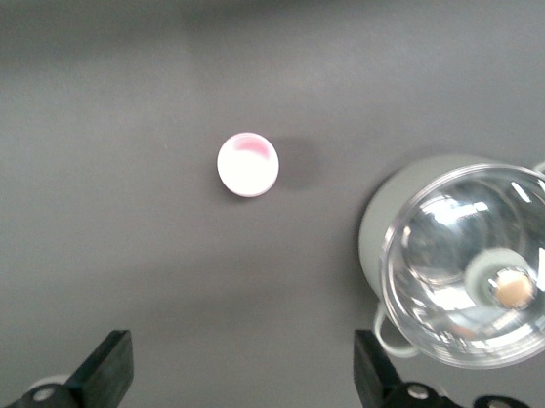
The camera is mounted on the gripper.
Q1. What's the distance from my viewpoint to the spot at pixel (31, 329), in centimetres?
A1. The camera is 60.7 cm from the spot at pixel (31, 329).

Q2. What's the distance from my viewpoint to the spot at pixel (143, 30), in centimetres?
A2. The camera is 52.0 cm from the spot at pixel (143, 30).

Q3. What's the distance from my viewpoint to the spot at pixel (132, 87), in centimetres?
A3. The camera is 53.4 cm from the spot at pixel (132, 87).

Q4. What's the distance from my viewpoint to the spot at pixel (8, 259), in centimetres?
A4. The camera is 58.4 cm from the spot at pixel (8, 259).

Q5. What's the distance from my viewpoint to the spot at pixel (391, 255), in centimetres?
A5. The camera is 44.7 cm from the spot at pixel (391, 255).

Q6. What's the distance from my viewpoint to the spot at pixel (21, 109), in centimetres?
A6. The camera is 54.0 cm from the spot at pixel (21, 109).

